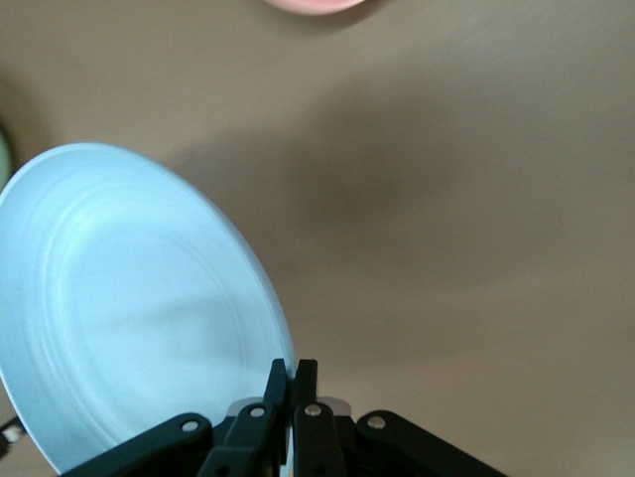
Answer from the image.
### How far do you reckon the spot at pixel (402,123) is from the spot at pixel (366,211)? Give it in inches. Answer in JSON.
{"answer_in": 3.2}

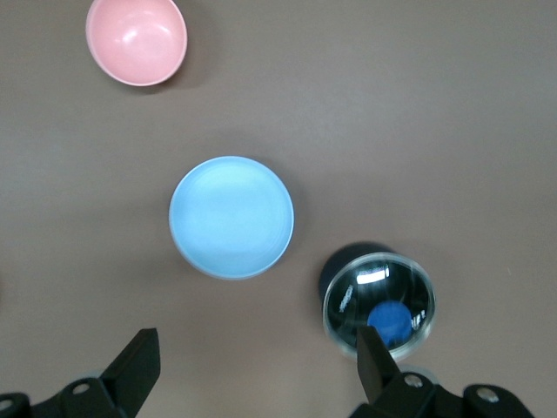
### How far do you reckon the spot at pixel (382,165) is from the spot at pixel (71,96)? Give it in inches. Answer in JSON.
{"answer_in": 20.2}

